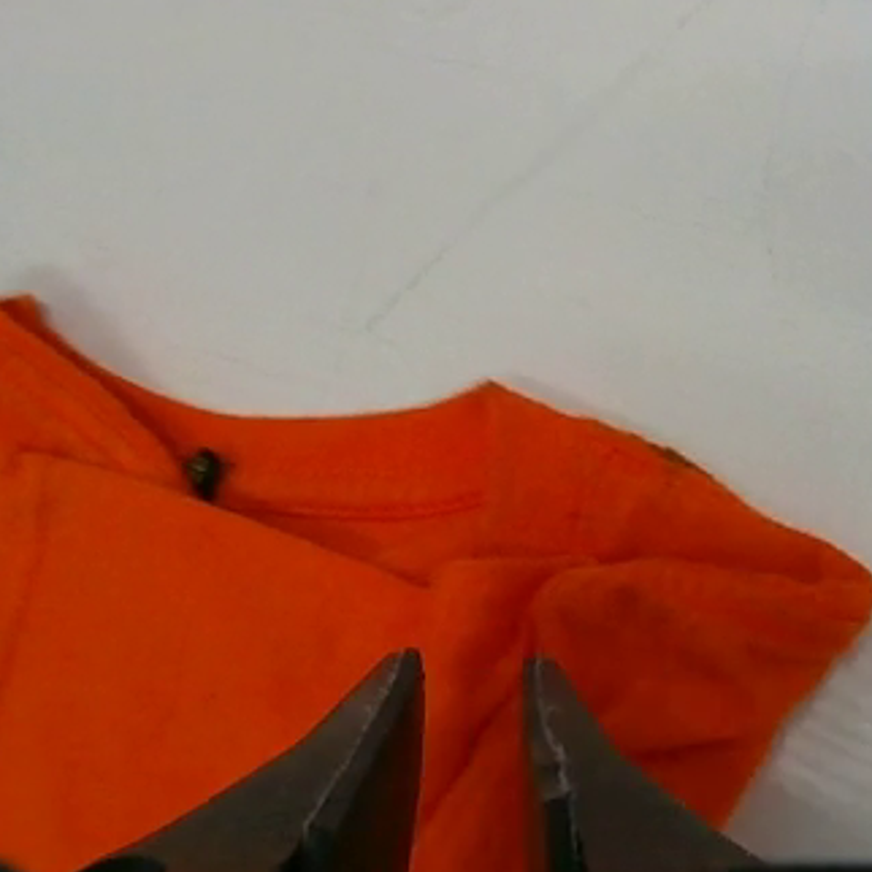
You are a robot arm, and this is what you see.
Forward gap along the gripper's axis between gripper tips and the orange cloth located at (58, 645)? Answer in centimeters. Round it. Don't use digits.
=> four centimetres
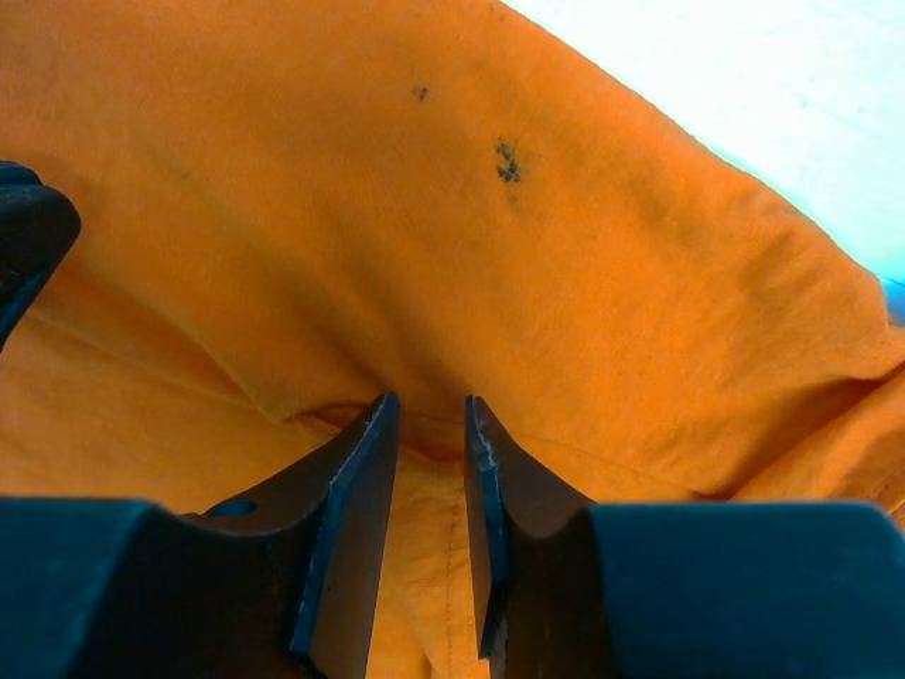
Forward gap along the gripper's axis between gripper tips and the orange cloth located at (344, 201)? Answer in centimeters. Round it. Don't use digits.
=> three centimetres
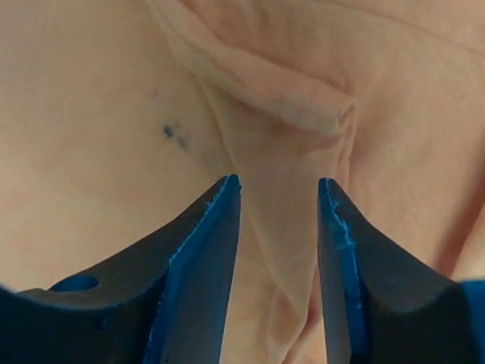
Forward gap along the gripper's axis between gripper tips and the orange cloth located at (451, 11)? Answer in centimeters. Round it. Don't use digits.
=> five centimetres
